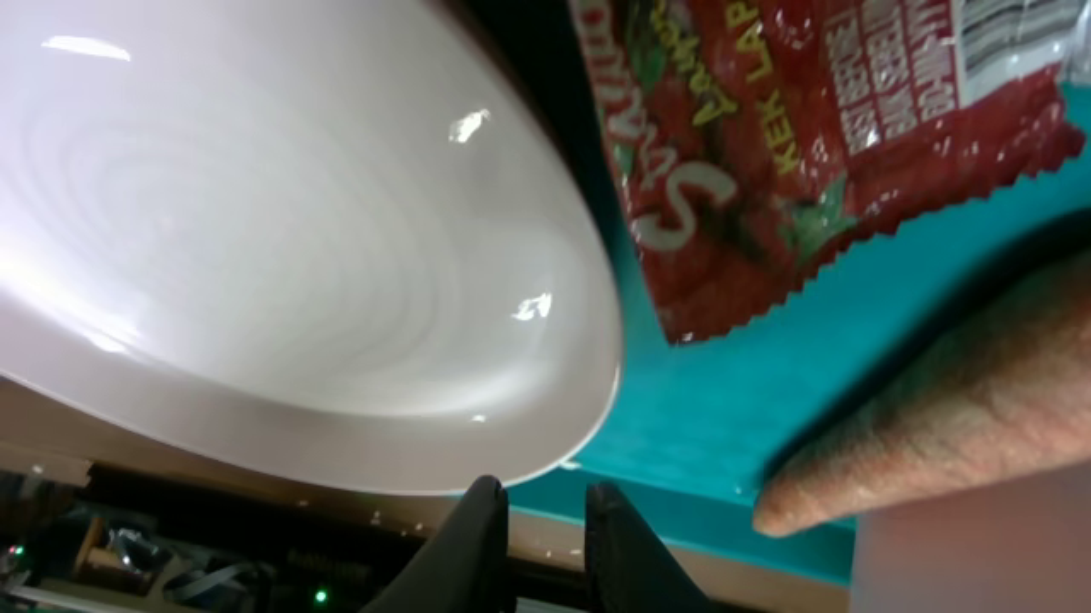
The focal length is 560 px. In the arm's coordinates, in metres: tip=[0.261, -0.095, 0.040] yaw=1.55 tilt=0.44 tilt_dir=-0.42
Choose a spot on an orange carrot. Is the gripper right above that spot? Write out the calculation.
Orange carrot: at (979, 419)
Where the gripper would land: (568, 369)
Gap right in the image ≈ 0.070 m
Gap up in the image ≈ 0.013 m (as if seen from straight overhead; perspective puts the point's pixel below the landing spot)
Image right, in the arm's axes = (cos(yaw), sin(yaw)) = (cos(1.55), sin(1.55)) = (0.021, 1.000)
Image up, in the arm's axes = (-sin(yaw), cos(yaw)) = (-1.000, 0.021)
Move = gap right × image right + gap up × image up = 0.070 × (0.021, 1.000) + 0.013 × (-1.000, 0.021) = (-0.012, 0.070) m
New position = tip + move = (0.261, -0.095) + (-0.012, 0.070) = (0.249, -0.025) m
Length of the move = √((-0.012)² + 0.070²) = 0.071 m
Lined up (within 0.02 m)? 0.071 ≥ 0.02, so no
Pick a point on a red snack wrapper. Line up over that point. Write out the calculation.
Red snack wrapper: at (812, 118)
Where the gripper would land: (568, 369)
Gap right in the image ≈ 0.028 m
Gap up in the image ≈ 0.058 m
Image right, in the arm's axes = (cos(yaw), sin(yaw)) = (cos(1.55), sin(1.55)) = (0.021, 1.000)
Image up, in the arm's axes = (-sin(yaw), cos(yaw)) = (-1.000, 0.021)
Move = gap right × image right + gap up × image up = 0.028 × (0.021, 1.000) + 0.058 × (-1.000, 0.021) = (-0.057, 0.029) m
New position = tip + move = (0.261, -0.095) + (-0.057, 0.029) = (0.204, -0.066) m
Length of the move = √((-0.057)² + 0.029²) = 0.064 m
Lined up before moving (within 0.02 m)? 0.064 ≥ 0.02, so no
